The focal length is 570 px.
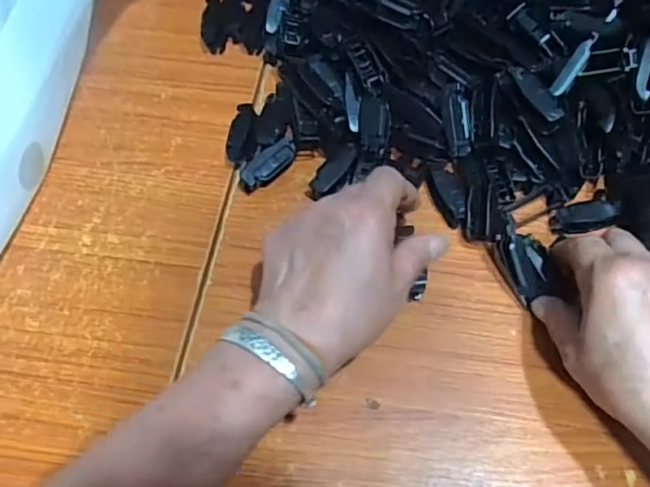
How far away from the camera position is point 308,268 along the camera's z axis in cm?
29.9

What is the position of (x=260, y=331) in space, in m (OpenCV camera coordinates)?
(-0.032, 0.044, 0.286)

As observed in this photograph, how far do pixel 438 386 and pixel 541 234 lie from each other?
138mm

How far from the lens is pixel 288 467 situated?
1.074 feet

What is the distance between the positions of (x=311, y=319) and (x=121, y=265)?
6.71 inches

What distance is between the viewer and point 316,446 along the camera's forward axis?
0.33 m

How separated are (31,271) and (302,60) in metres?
0.24

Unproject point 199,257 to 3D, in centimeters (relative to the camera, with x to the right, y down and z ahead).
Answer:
(-8.5, 1.0, 39.4)

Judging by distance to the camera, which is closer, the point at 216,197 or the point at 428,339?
the point at 428,339

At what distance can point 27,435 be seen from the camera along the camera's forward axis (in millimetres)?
345

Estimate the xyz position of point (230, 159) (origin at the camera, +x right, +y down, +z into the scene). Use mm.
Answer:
(-68, -61, 424)

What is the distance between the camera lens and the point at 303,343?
282 millimetres

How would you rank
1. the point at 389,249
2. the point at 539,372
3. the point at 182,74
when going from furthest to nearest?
the point at 182,74, the point at 539,372, the point at 389,249

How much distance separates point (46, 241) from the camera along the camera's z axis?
40.6cm

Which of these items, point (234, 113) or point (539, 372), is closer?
point (539, 372)

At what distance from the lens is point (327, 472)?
326mm

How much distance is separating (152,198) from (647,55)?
1.182 ft

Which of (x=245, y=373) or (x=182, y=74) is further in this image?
(x=182, y=74)

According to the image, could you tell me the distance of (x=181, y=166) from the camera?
43.0 centimetres

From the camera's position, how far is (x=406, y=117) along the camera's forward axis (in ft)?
1.37

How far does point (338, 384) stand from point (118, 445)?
0.437ft

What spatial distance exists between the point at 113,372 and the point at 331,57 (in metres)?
0.26

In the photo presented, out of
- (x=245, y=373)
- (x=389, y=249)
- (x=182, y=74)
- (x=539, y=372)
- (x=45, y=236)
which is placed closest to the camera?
(x=245, y=373)
